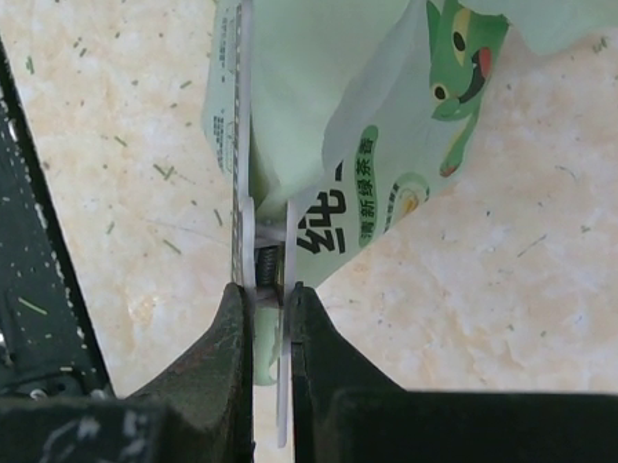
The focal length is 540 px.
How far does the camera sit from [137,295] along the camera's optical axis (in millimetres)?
405

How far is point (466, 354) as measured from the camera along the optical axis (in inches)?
15.83

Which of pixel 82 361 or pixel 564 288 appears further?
pixel 82 361

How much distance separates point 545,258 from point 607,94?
117 mm

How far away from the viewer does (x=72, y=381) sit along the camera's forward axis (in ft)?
1.365

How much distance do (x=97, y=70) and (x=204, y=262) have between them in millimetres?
154

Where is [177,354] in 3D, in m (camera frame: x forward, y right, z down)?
(0.414, -0.101, 0.095)

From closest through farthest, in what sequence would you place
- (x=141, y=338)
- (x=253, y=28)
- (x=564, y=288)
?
(x=253, y=28)
(x=564, y=288)
(x=141, y=338)

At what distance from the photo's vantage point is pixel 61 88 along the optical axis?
373mm

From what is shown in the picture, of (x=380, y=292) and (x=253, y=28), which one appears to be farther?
(x=380, y=292)

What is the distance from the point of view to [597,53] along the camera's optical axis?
351 millimetres

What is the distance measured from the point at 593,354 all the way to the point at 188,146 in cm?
32.9

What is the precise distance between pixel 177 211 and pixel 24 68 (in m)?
0.147

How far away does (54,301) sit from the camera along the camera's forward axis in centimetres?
40.6

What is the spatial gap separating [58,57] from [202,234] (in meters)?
0.159

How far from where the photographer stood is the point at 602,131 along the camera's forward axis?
362 mm

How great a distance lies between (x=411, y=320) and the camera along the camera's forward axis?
15.68 inches

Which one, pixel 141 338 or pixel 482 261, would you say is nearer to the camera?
pixel 482 261

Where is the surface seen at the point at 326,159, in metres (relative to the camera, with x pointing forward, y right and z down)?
(0.143, 0.004, -0.019)

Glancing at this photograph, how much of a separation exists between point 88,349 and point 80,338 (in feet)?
0.036

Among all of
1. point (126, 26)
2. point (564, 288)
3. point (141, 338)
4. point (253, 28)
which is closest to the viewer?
point (253, 28)

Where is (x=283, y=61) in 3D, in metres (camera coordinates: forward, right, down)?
(0.136, -0.007, -0.043)

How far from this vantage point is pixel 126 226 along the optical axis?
1.290 feet
